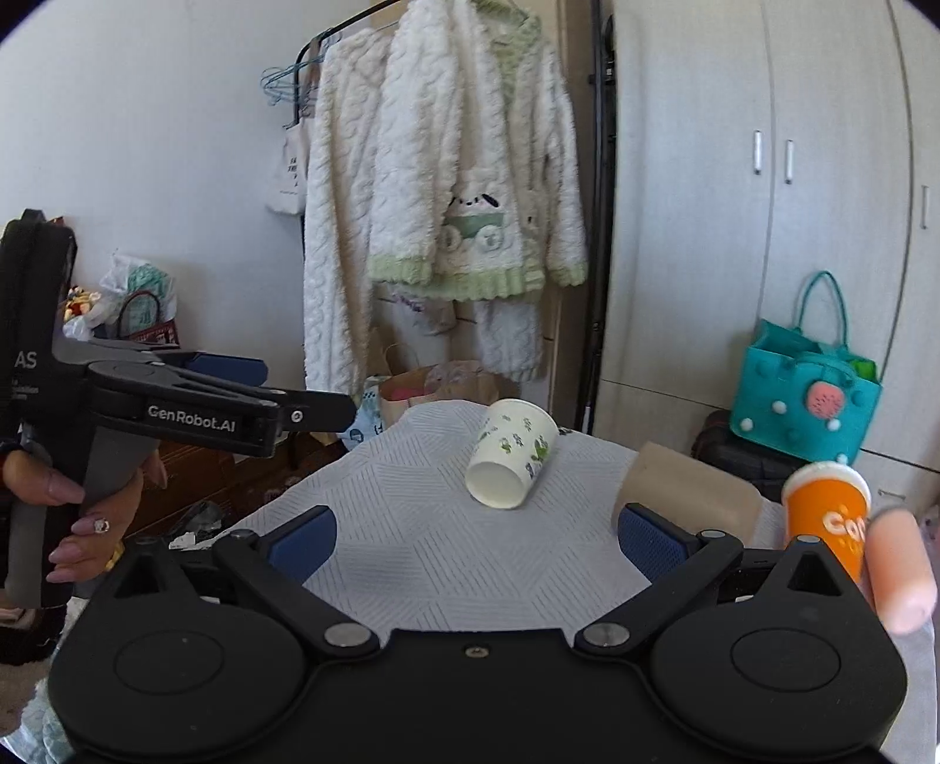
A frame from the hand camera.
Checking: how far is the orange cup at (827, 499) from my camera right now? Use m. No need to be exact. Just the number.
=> 0.25
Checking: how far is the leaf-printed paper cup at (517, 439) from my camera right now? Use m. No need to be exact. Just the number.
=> 0.36
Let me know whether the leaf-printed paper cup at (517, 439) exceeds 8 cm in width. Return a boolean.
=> false
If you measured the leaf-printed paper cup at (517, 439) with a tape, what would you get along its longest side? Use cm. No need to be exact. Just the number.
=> 10
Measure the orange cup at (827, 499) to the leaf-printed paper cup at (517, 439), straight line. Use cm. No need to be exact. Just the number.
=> 27
